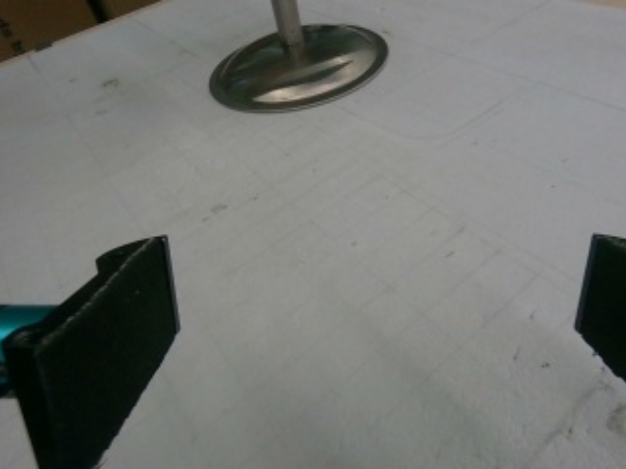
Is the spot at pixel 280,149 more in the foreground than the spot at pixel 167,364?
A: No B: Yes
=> A
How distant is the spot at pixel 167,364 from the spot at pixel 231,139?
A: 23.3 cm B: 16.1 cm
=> B
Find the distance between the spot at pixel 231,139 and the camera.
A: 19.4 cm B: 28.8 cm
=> B
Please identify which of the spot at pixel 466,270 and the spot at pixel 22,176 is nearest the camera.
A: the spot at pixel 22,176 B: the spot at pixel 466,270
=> B
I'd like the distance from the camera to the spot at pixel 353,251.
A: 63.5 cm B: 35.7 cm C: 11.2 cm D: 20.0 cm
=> D
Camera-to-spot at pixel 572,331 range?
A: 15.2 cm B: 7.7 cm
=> A
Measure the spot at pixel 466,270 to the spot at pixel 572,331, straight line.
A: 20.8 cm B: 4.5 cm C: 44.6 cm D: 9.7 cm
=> B
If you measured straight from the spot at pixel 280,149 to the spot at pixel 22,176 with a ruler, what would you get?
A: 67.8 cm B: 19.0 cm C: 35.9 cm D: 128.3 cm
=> B
